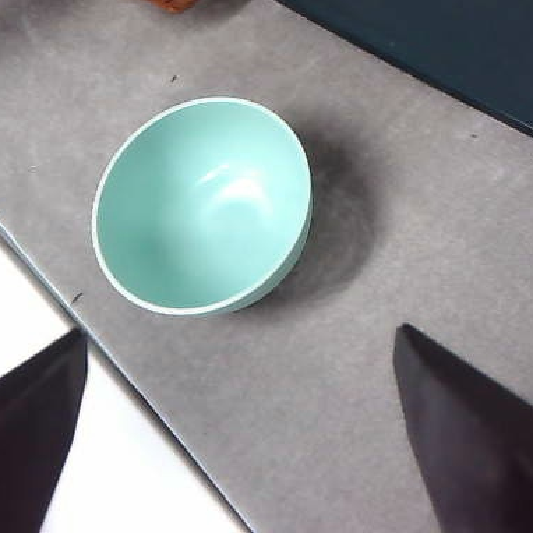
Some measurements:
(1) How far do I shift left or right to line up with the teal bowl seen at [203, 204]?
1) 2 centimeters to the left 2) 2 centimeters to the right
Solution: 1
(2) What's the forward offset of the teal bowl seen at [203, 204] from the fingertips along the tool axis?
1) 24 centimeters 2) 35 centimeters 3) 49 centimeters 4) 69 centimeters
Solution: 1
